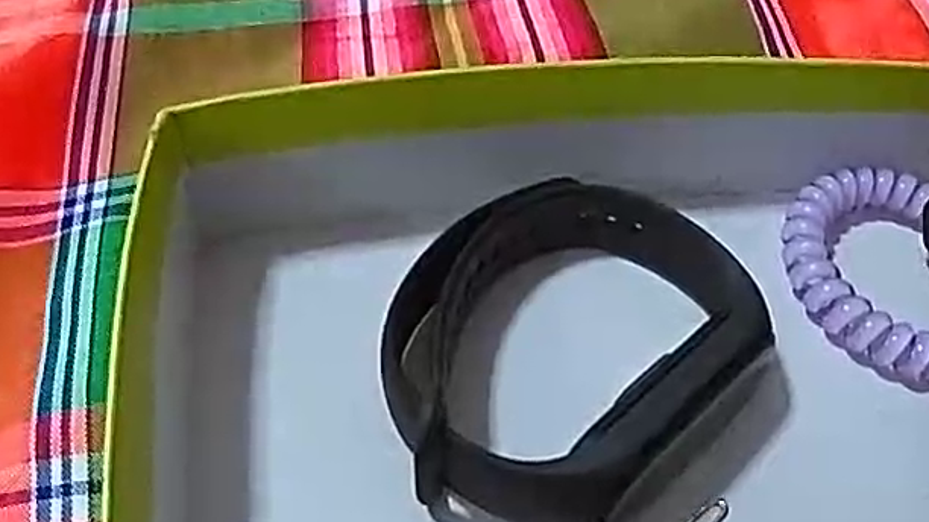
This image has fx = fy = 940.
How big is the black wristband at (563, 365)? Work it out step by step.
Real size ≈ 5.3 cm
Edge pixels: (439, 237), (670, 474)
Size in pixels = √((670 - 439)² + (474 - 237)²) = 331 px
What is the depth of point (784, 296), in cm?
16.9
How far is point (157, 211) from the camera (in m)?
0.134
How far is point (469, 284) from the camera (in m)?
0.149
